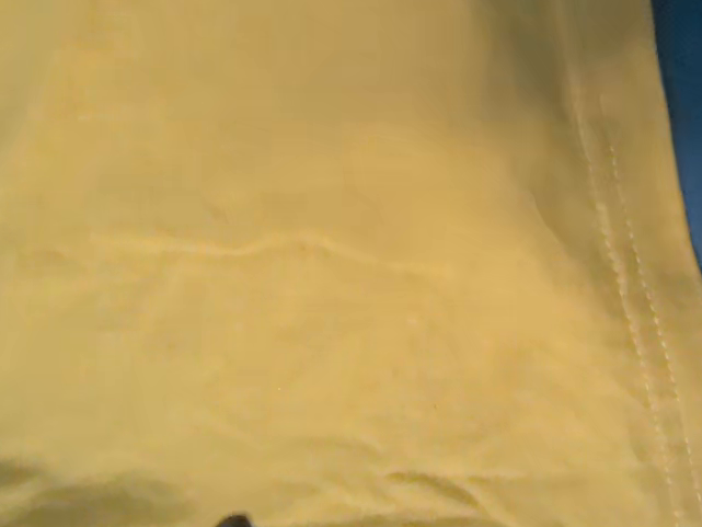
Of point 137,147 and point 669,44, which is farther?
point 137,147

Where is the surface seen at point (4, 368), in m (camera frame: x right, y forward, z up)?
(-0.089, 0.230, -0.024)

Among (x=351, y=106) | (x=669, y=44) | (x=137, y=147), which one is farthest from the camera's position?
(x=137, y=147)

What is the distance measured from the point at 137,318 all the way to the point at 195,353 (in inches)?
0.68

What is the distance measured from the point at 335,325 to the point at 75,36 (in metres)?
0.092

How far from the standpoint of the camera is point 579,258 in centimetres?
16.9

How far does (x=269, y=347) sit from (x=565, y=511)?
0.276 feet

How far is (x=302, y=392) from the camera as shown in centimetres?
20.2

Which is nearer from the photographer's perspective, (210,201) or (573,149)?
(573,149)

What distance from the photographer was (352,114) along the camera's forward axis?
176 mm

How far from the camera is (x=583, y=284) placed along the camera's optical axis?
6.73 inches

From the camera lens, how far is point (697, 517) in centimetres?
17.9

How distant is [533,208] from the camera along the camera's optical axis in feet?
0.555

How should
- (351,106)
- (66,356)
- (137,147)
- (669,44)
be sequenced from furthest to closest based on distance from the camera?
1. (66,356)
2. (137,147)
3. (351,106)
4. (669,44)

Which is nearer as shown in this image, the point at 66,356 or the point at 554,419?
the point at 554,419

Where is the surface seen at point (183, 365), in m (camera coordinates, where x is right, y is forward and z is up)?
(-0.040, 0.211, -0.023)

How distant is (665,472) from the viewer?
17.8 centimetres

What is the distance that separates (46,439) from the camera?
0.233 meters

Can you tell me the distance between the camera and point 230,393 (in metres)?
0.210

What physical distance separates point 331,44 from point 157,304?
0.079 meters

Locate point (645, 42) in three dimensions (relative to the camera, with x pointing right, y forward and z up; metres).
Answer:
(0.066, 0.151, 0.046)

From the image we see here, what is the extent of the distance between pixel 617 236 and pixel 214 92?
0.102 meters
